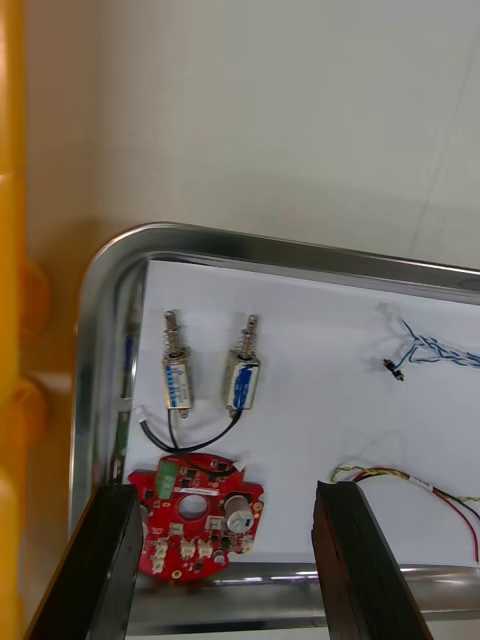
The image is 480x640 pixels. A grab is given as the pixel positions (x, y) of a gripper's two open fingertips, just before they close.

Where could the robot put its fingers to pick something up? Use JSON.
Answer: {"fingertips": [[206, 374], [273, 380]]}

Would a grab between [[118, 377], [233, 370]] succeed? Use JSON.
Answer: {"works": false, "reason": "blocked"}

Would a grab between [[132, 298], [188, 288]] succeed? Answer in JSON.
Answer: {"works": false, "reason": "misses"}

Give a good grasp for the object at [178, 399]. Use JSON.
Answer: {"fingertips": [[143, 378], [210, 370]]}

